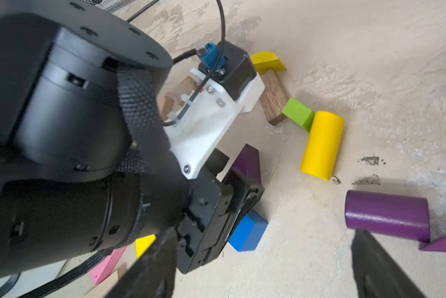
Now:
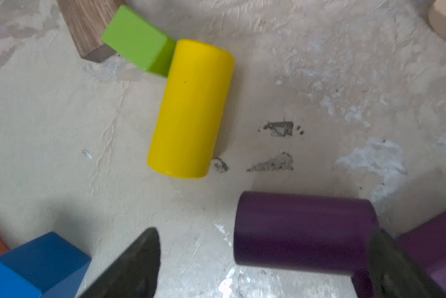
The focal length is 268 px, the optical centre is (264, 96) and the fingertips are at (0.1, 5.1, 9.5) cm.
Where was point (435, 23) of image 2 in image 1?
out of view
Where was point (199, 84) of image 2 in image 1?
[327, 131]
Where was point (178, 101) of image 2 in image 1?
[317, 139]
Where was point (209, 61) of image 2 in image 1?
[332, 120]
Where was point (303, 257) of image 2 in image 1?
[384, 223]
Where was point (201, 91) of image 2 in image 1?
[328, 135]
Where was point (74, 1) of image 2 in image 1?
[266, 96]
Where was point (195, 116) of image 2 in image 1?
[324, 147]
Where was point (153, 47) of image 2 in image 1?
[305, 114]
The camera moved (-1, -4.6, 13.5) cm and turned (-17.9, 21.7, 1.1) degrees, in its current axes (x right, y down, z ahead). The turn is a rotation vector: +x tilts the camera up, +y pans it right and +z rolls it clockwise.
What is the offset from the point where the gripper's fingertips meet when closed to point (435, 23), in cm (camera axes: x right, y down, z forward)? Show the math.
Same point in image 1: out of view, so can't triangulate
Depth ≈ 13.3 cm
Right of the camera ≈ 8.5 cm
Down from the camera ≈ -3.4 cm
Offset = (right, down, depth) − fingertips = (8.5, -3.4, 13.3) − (0.1, 5.1, 9.5) = (8.4, -8.5, 3.8) cm
Between the fingers? no
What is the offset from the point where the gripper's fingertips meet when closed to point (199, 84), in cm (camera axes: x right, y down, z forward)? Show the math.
Same point in image 1: (327, 131)
Lens distortion: small, but non-square pixels can throw off triangulation
Depth ≈ 12.4 cm
Right of the camera = (x − centre x) × depth / focal length = (199 − 264) × 12.4 / 268 = -3.0 cm
Down from the camera = (y − centre y) × depth / focal length = (84 − 96) × 12.4 / 268 = -0.6 cm
Offset = (right, down, depth) − fingertips = (-3.0, -0.6, 12.4) − (0.1, 5.1, 9.5) = (-3.1, -5.7, 2.9) cm
Between the fingers? no
